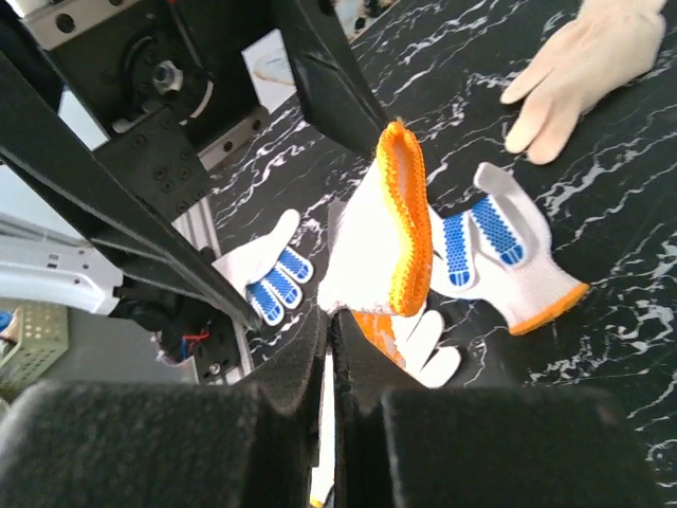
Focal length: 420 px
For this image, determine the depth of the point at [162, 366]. 0.605 m.
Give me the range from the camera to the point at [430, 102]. 0.509 m.
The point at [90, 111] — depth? 0.162 m.
